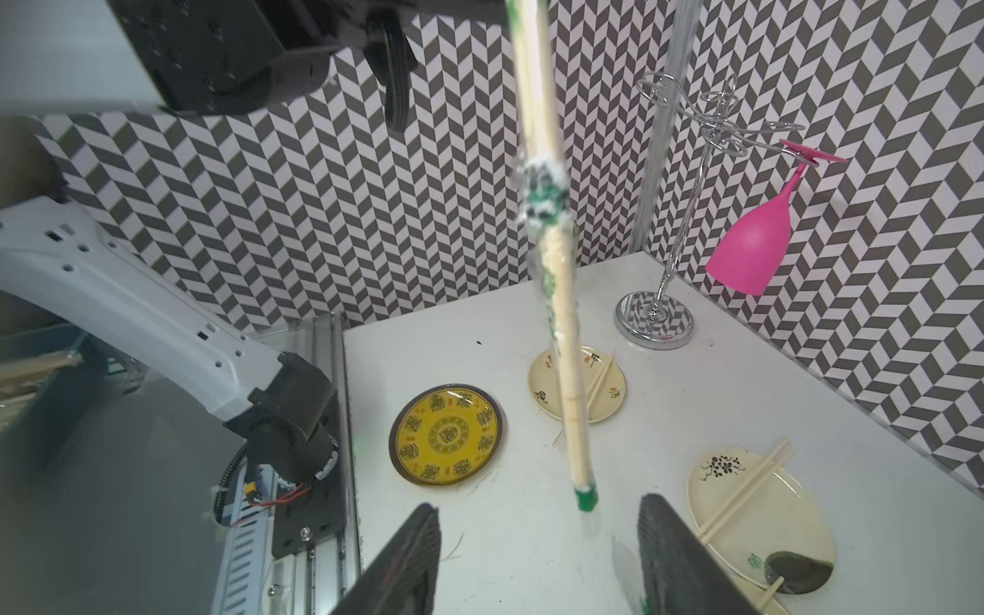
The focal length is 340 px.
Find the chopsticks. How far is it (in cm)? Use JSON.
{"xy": [600, 382], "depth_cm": 55.6}
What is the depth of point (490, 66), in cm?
55.8
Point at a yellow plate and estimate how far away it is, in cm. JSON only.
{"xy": [445, 433], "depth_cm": 48.9}
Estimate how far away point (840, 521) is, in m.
0.418
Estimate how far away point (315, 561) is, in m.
0.371
